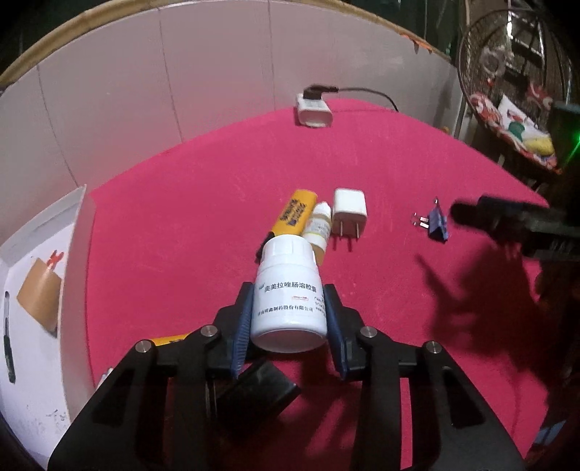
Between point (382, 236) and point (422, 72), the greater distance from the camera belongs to point (422, 72).
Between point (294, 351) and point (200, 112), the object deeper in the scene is point (200, 112).
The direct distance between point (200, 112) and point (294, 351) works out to 362 mm.
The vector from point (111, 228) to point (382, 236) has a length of 276 mm.
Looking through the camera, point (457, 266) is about 153 mm away.
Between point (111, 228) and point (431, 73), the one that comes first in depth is point (111, 228).
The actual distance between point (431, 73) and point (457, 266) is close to 1129 mm.
